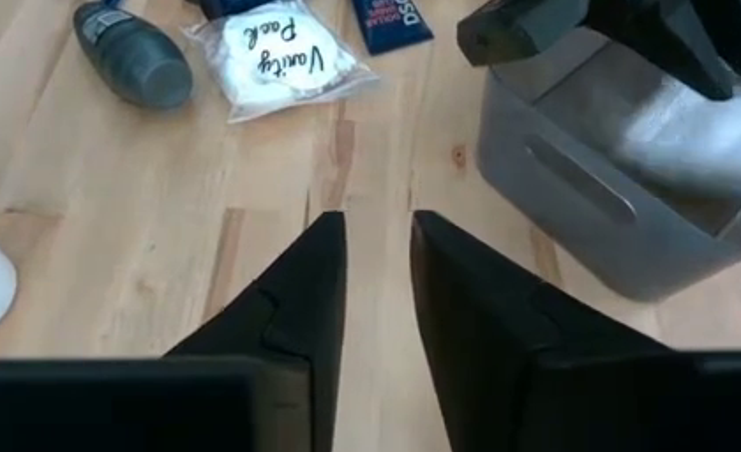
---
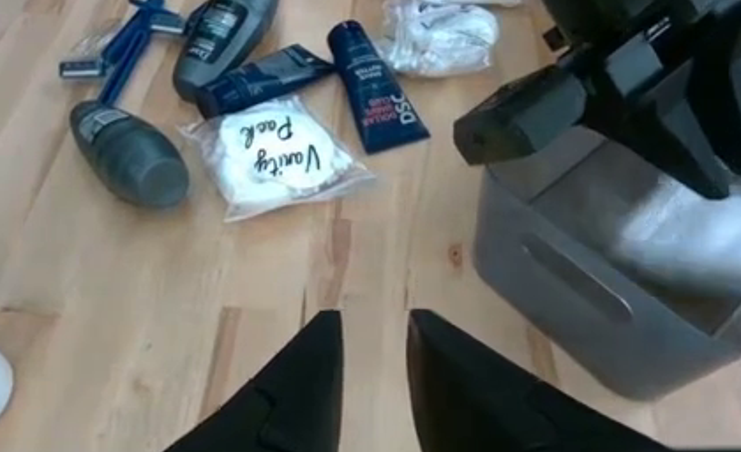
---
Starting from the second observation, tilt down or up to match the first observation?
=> down
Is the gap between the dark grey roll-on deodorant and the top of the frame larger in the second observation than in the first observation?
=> yes
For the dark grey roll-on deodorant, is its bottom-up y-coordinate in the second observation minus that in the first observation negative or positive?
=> negative
